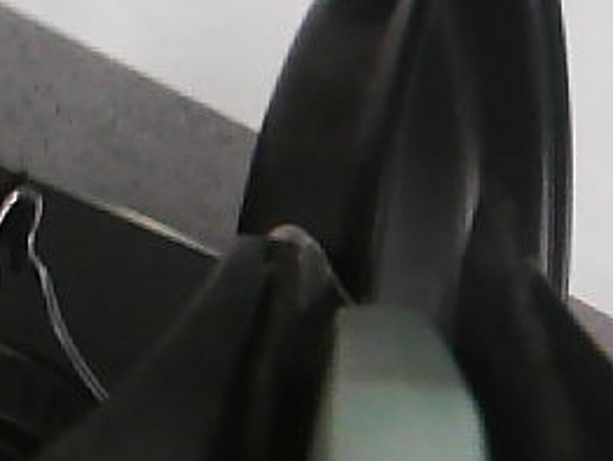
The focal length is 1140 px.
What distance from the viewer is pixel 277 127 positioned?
0.17 meters

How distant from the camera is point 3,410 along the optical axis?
37.3 centimetres

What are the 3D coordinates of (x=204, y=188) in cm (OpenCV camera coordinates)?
(-4.9, -2.1, 56.3)

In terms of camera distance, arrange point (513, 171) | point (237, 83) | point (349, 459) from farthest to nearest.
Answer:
1. point (237, 83)
2. point (513, 171)
3. point (349, 459)

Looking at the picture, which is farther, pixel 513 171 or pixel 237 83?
pixel 237 83

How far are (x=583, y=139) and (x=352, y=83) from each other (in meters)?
0.50

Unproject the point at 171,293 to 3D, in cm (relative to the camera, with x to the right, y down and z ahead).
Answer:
(-5.7, 2.6, 50.2)

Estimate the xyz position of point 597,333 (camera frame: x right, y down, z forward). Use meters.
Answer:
(0.186, 0.066, 0.739)

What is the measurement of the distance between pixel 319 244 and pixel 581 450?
0.06 m

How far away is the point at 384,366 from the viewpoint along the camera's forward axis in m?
0.10

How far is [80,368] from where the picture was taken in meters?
0.42

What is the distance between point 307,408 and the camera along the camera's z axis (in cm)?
9.7

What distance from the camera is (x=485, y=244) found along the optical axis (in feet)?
0.84

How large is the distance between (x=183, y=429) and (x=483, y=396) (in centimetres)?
3.1

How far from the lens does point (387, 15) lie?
0.16 m

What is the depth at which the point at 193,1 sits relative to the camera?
0.54 metres

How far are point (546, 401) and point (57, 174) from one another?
43.0cm

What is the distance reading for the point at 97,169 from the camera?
518 mm

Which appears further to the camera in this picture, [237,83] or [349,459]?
[237,83]

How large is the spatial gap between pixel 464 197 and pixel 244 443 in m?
0.18

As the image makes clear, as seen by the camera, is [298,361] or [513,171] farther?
[513,171]

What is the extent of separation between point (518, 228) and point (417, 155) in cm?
3.4

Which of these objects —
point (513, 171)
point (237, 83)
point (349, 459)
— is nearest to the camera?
point (349, 459)
